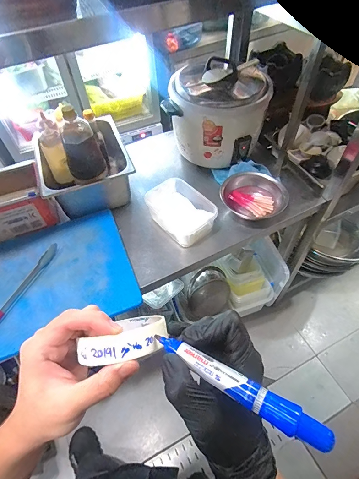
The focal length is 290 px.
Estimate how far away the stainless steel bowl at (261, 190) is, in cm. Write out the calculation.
Endpoints: (220, 196), (289, 196)
Physical size ≈ 20.8 cm
Size in the image = 289 − 220 = 69 px
Depth = focal length × physical size ÷ size in the image = 290 × 20.8 ÷ 69 = 87.4 cm
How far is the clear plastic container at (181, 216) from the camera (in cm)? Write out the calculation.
Endpoints: (155, 186), (208, 234)
Physical size ≈ 21.2 cm
Size in the image = √((208 − 155)² + (234 − 186)²) = 72 px
Depth = focal length × physical size ÷ size in the image = 290 × 21.2 ÷ 72 = 85.4 cm
